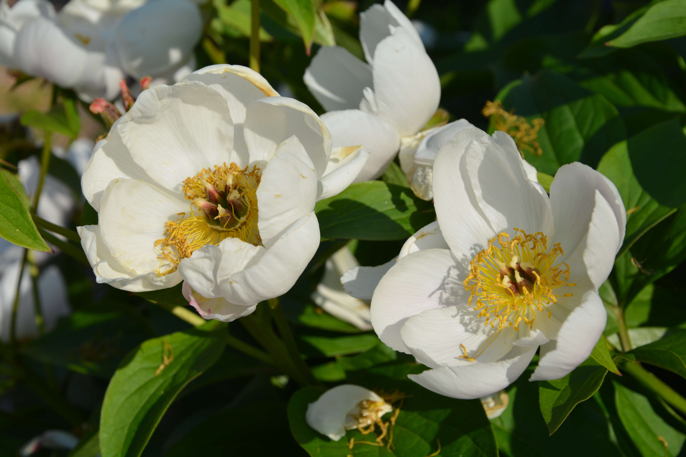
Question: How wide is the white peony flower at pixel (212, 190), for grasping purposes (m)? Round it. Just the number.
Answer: 0.11

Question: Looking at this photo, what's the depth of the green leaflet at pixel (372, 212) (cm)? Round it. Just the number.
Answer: 32

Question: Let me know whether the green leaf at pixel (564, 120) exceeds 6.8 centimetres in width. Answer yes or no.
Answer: No

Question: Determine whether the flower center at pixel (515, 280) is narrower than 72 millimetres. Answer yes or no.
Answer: Yes

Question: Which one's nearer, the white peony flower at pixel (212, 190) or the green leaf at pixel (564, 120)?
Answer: white peony flower

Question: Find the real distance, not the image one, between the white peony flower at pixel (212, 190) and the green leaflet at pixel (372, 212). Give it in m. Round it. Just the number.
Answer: 0.07

